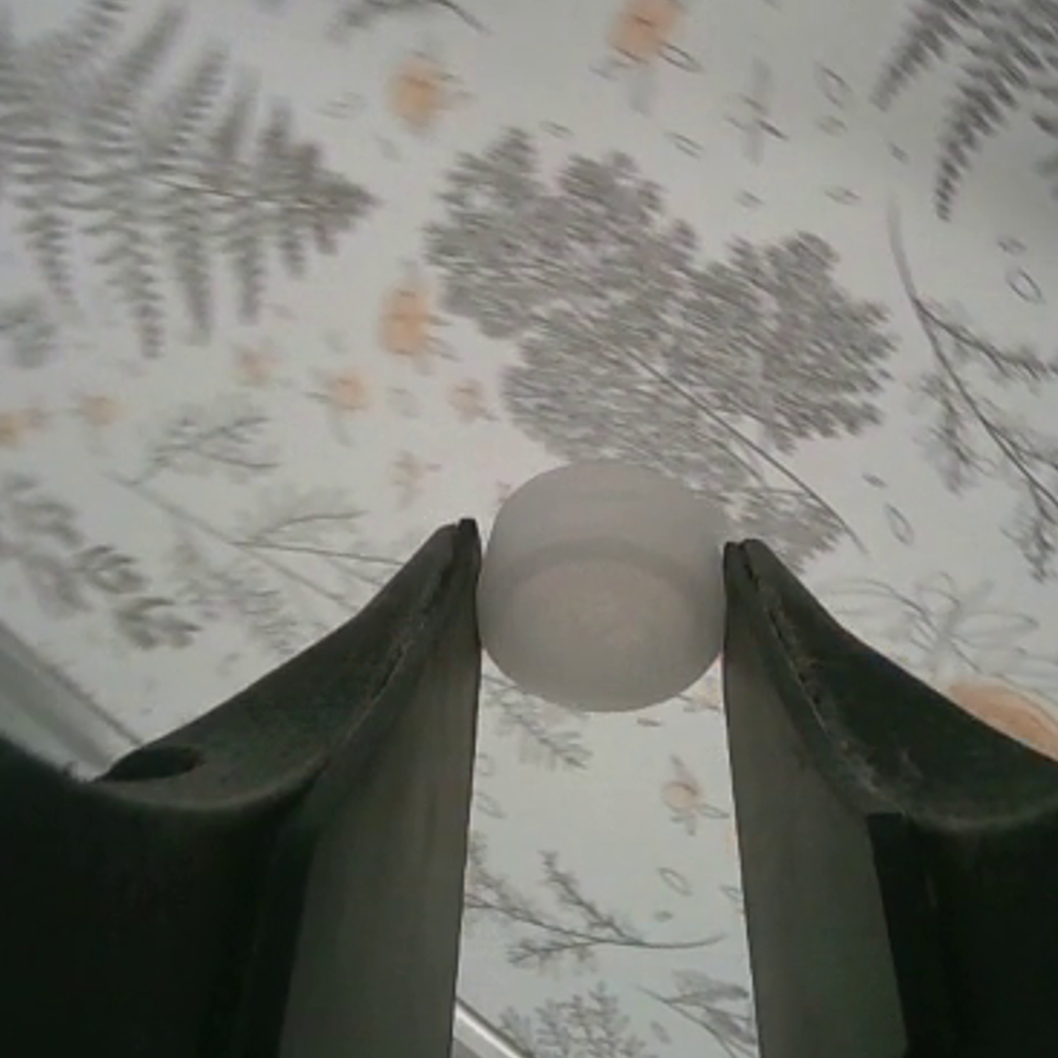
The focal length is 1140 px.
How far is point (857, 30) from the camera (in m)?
0.245
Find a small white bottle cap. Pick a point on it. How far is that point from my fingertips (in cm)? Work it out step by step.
Where the fingertips would meet: pixel (606, 557), depth ≈ 14.9 cm
Small white bottle cap: pixel (603, 552), depth ≈ 13.1 cm
Ahead = object depth - fingertip depth = 13.1 - 14.9 = -1.8 cm
Right of the fingertips ≈ 0.0 cm
Down from the fingertips ≈ -0.3 cm
Straight-line distance = √(ahead² + right² + down²) = √((-1.8)² + 0.0² + (-0.3)²) = 1.8 cm
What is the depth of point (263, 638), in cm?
32.9
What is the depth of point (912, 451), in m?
0.254
